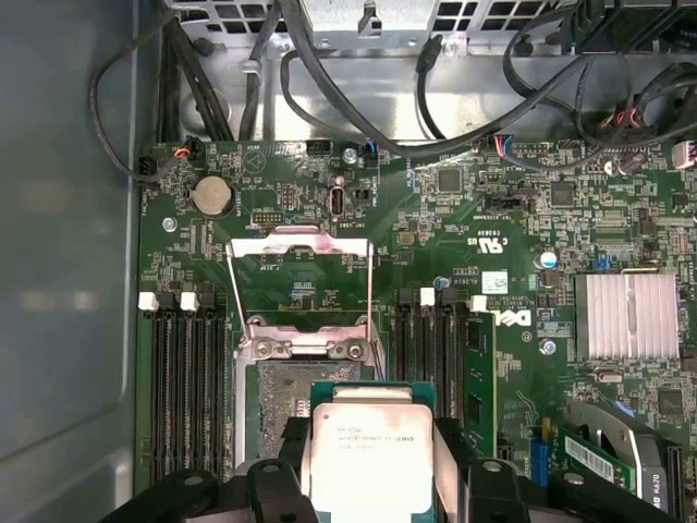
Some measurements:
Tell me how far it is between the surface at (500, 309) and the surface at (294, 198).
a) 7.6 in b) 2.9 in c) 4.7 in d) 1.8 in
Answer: c
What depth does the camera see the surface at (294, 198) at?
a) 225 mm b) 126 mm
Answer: a
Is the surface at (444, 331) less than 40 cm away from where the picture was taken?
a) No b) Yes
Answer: b
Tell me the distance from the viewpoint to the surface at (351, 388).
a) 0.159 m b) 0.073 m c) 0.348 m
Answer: a
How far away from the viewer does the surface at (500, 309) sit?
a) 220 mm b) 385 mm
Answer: a
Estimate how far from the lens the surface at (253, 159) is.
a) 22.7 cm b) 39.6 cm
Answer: a
